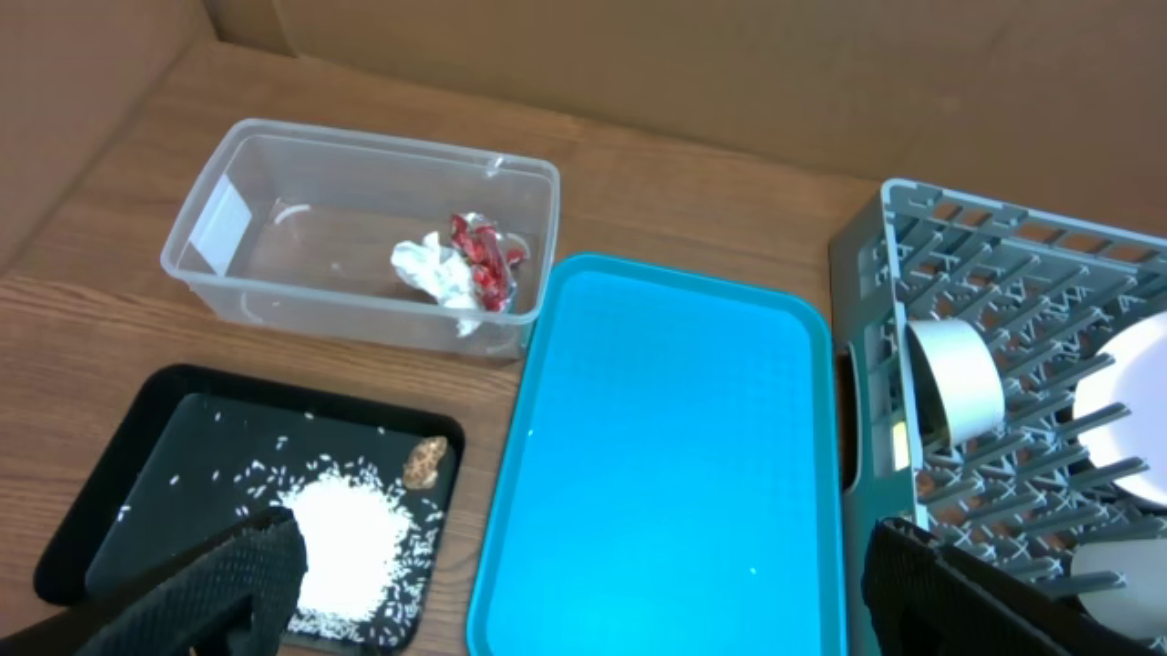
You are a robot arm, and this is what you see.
The real-world length of the cup at (954, 367) comes to approximately 10 centimeters.
